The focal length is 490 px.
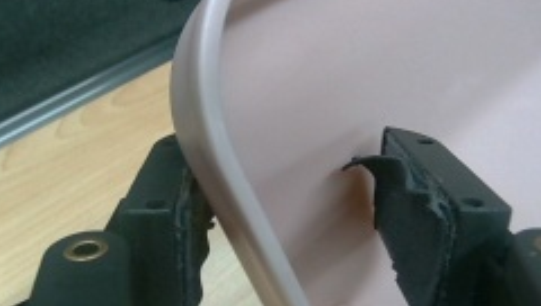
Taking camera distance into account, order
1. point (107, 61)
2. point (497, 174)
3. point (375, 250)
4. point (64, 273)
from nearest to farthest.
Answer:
1. point (64, 273)
2. point (375, 250)
3. point (497, 174)
4. point (107, 61)

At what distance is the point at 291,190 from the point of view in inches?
4.66

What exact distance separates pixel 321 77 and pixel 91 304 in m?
0.084

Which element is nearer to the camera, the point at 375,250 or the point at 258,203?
the point at 258,203

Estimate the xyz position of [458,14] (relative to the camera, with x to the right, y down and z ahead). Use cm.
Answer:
(6.2, -4.5, 16.5)

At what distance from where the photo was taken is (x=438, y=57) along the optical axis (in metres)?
0.158

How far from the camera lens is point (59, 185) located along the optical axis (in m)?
0.317

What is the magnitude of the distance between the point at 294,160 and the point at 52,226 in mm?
232

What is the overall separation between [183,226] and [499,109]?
0.438 feet

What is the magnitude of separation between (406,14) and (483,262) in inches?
3.53

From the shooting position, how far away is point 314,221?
122 millimetres

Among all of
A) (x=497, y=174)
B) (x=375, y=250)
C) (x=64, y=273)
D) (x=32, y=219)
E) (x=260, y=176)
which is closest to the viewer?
(x=64, y=273)

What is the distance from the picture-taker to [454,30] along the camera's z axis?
0.163 metres

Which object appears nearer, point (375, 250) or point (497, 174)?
point (375, 250)

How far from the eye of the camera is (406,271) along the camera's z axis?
98 mm

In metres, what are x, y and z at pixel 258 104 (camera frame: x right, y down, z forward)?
(-0.003, -0.011, 0.113)

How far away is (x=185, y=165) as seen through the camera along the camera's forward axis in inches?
3.80

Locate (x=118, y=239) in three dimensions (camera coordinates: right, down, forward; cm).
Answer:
(-2.4, 1.4, 7.5)

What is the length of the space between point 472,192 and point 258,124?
49 mm

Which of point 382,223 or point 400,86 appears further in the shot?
point 400,86

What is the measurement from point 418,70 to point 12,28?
1473 mm

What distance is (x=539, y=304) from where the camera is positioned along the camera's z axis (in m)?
0.064

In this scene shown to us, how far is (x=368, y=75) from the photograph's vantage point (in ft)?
0.452
